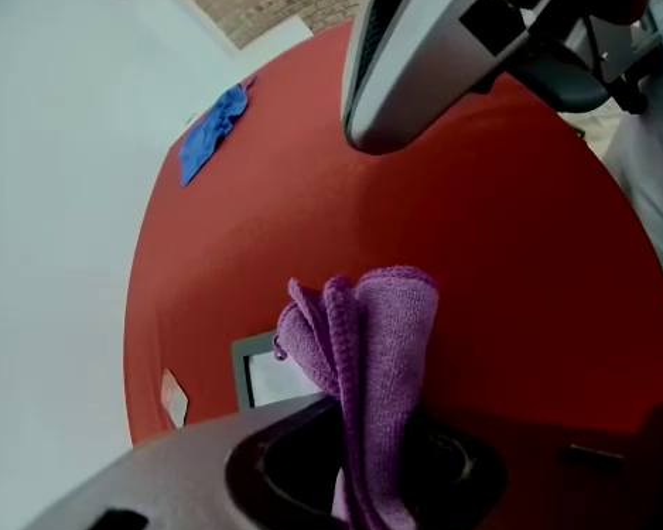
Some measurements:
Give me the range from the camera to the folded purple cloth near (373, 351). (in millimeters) 80 mm
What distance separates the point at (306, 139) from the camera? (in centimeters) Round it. 25 cm
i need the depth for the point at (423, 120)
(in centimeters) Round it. 6 cm
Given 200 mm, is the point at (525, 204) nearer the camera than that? Yes
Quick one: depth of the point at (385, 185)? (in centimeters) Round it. 17 cm
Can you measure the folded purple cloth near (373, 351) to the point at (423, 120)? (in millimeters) 88 mm
